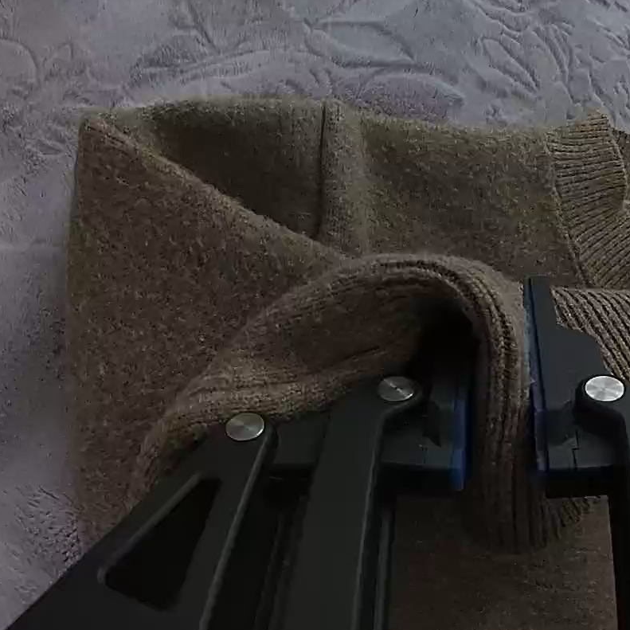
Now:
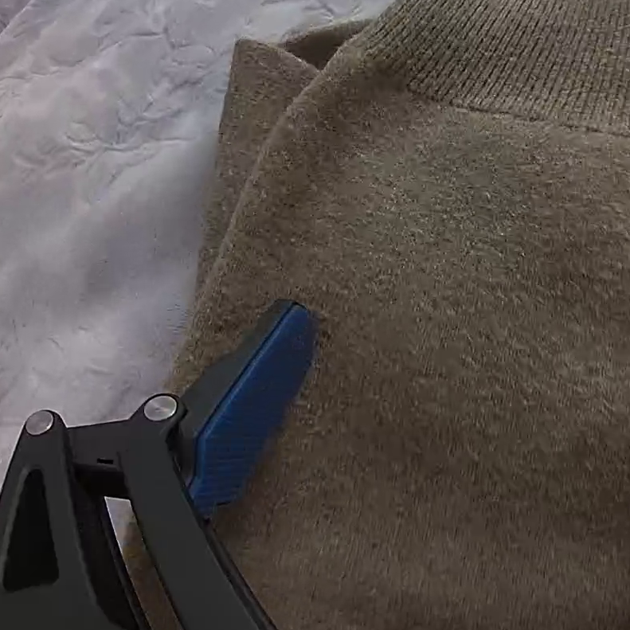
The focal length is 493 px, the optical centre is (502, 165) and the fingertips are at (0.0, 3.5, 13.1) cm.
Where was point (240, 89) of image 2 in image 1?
[91, 223]
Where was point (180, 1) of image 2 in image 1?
out of view
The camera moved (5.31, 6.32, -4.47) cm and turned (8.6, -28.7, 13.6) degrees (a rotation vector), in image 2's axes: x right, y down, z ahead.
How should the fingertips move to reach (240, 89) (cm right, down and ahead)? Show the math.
In image 1: (91, 223)
Lens distortion: too large to triangulate
Estimated depth ≈ 14.1 cm
Right of the camera ≈ -8.4 cm
Down from the camera ≈ -2.5 cm
Offset = (right, down, depth) - fingertips = (-8.4, -2.5, 14.1) - (0.0, 3.5, 13.1) = (-8.4, -6.0, 1.0) cm
If I closed now, would that point be between the fingertips? no
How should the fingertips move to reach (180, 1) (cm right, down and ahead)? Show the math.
In image 1: out of view, so can't triangulate
Estimated depth ≈ 20.1 cm
Right of the camera ≈ -16.3 cm
Down from the camera ≈ -8.4 cm
Offset = (right, down, depth) - fingertips = (-16.3, -8.4, 20.1) - (0.0, 3.5, 13.1) = (-16.3, -11.9, 7.0) cm
If I closed now, would that point be between the fingertips? no
